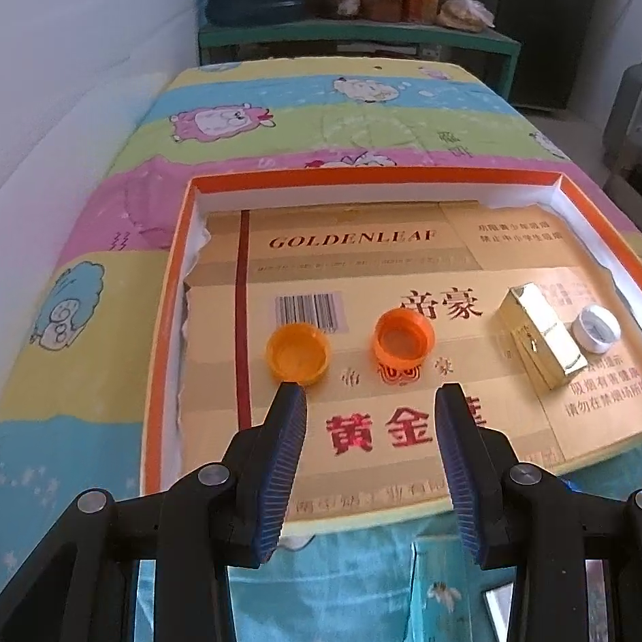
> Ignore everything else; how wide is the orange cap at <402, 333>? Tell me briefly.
Roughly 3.1 cm.
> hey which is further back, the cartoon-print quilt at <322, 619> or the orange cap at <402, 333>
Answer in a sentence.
My answer is the orange cap.
